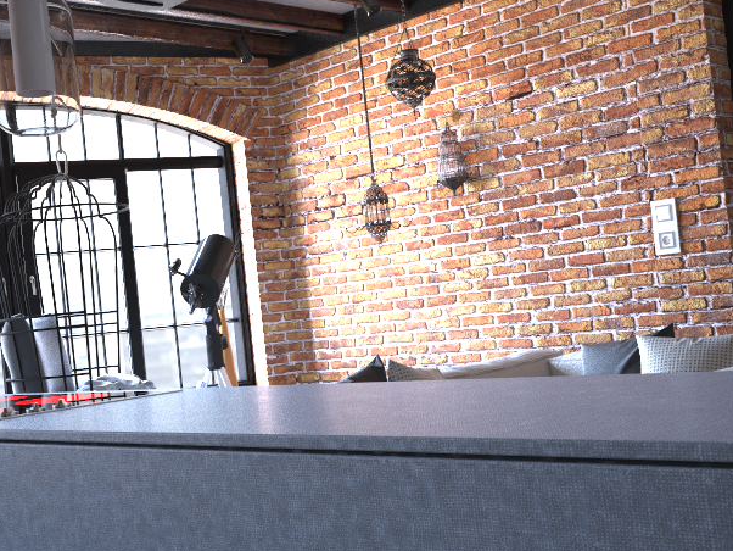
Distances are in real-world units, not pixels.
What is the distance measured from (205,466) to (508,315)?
4.46m

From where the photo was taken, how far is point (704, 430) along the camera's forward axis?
3.33 feet

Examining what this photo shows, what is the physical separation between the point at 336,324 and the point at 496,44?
2003 millimetres

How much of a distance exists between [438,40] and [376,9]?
1.48 feet

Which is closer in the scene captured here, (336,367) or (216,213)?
(336,367)

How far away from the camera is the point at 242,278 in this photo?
7.03 metres

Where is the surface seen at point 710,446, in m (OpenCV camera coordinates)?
(0.30, 0.15, 0.95)

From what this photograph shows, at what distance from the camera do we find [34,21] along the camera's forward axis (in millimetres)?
2376

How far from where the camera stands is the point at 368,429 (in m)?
1.29

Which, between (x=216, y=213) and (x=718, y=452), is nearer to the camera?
(x=718, y=452)

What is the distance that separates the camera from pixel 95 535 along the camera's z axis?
165 cm

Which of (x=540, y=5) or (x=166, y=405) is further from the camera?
(x=540, y=5)

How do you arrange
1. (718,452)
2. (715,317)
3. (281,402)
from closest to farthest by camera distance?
(718,452), (281,402), (715,317)

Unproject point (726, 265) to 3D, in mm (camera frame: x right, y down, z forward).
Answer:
(1627, -47, 4950)

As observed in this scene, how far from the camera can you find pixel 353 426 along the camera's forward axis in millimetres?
1347

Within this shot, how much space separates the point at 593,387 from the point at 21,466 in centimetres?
95

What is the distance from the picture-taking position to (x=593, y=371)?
488cm

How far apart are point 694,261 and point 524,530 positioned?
4.20m

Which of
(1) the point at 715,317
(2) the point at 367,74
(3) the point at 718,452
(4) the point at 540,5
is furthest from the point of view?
(2) the point at 367,74

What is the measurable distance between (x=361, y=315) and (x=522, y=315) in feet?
3.91

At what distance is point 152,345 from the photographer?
143 ft

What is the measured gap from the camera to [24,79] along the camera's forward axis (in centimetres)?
237

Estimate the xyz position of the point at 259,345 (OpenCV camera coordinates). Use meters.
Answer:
(-0.69, 0.45, 6.92)
